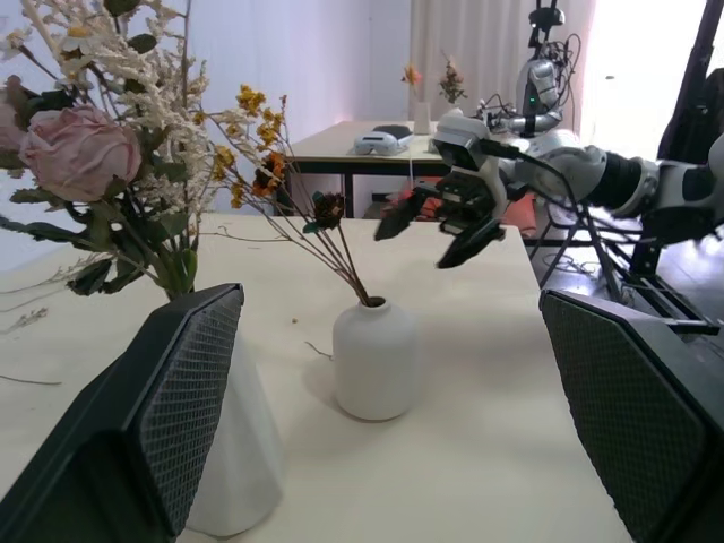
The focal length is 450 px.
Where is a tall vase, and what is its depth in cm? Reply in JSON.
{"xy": [373, 338], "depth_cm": 34.8}
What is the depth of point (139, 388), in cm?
6.2
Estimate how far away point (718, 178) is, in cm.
41.0
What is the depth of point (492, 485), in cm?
31.7
